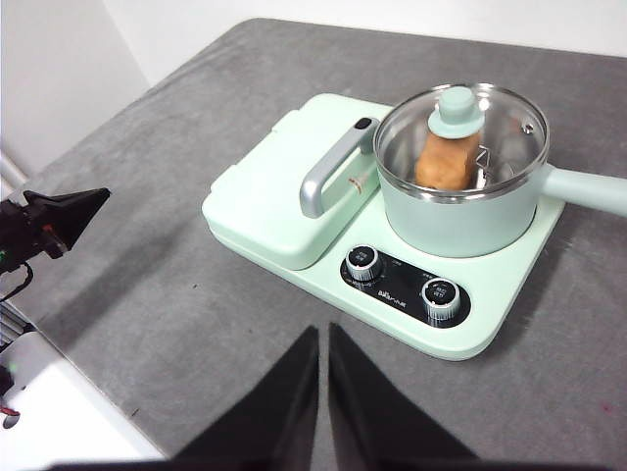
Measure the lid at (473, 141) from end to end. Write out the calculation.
True size ≈ 15.5 cm
Edges: (374, 145), (548, 139)
Size in pixels = √((548 − 374)² + (145 − 139)²) = 174 px
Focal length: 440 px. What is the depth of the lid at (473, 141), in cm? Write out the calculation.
Distance from the camera = focal length × true size ÷ size in pixels = 440 × 15.5 ÷ 174 = 39.2 cm
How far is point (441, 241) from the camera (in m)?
0.422
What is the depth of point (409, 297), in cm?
41.8
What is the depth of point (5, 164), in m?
1.366
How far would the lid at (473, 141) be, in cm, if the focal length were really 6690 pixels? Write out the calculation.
Distance from the camera = focal length × true size ÷ size in pixels = 6690 × 15.5 ÷ 174 = 595.9 cm
